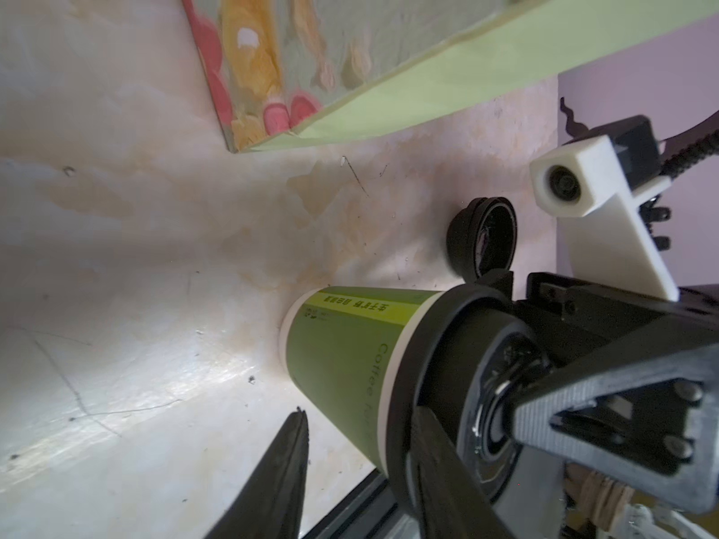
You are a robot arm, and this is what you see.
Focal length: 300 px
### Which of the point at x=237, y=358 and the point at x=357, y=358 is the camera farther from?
The point at x=237, y=358, I'd say.

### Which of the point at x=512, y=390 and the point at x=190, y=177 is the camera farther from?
The point at x=190, y=177, I'd say.

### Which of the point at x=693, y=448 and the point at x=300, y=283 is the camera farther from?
The point at x=300, y=283, I'd say.

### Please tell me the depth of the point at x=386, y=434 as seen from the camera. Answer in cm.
I'd say 11.5cm.

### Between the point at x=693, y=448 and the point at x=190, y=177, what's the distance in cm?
Estimated: 23.6cm.

